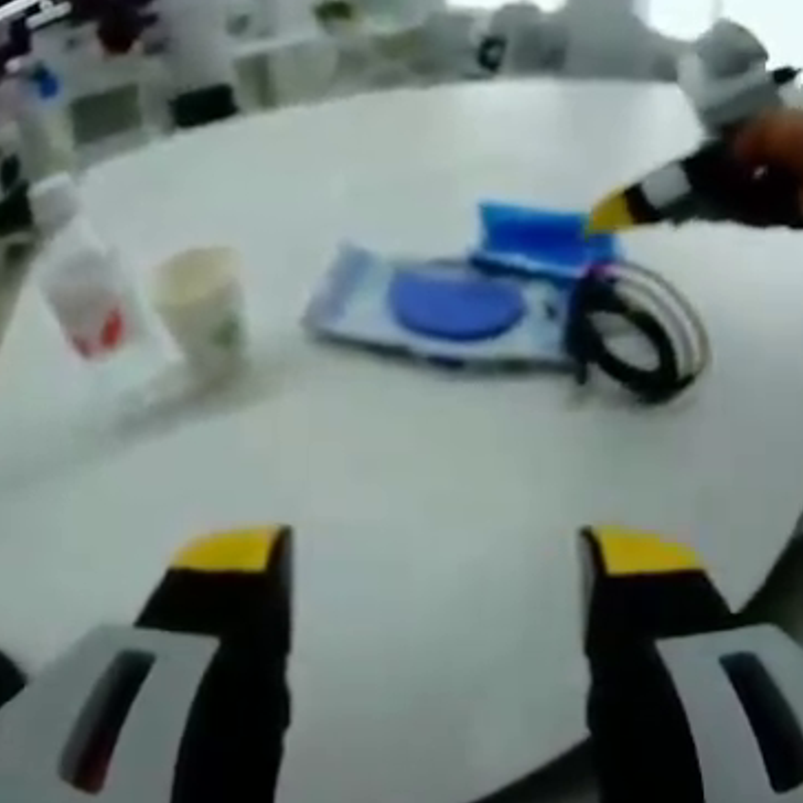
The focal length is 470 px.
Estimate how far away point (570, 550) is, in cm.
22.7
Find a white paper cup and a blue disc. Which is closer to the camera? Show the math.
White paper cup: at (199, 281), depth ≈ 29.7 cm
Blue disc: at (440, 305), depth ≈ 37.1 cm
Depths: 29.7 < 37.1
Answer: white paper cup
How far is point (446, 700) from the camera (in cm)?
16.8
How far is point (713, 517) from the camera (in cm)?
23.3
